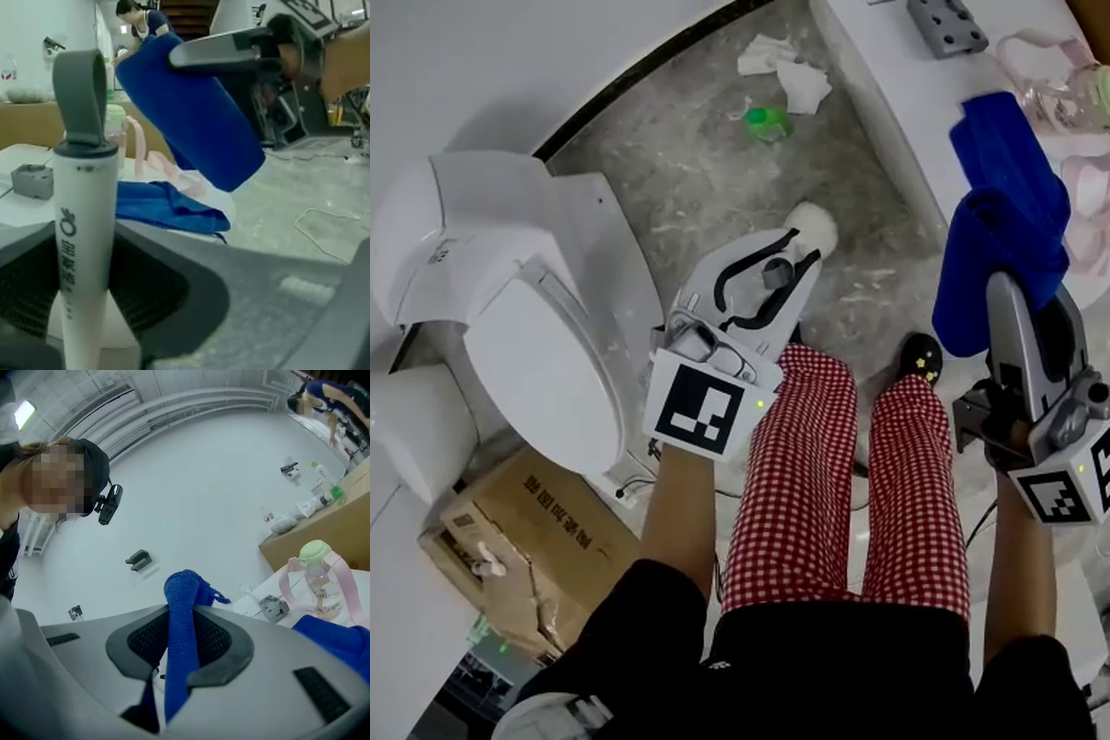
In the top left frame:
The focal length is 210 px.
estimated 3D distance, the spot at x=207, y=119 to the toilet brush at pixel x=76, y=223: 15.0 cm
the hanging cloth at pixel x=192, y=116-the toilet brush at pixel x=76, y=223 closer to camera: The toilet brush
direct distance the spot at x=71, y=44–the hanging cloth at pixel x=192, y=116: 242.4 cm
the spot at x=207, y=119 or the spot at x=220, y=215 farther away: The spot at x=220, y=215
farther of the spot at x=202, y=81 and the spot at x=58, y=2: The spot at x=58, y=2
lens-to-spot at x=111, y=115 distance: 40.8 cm
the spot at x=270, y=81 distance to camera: 20.0 cm
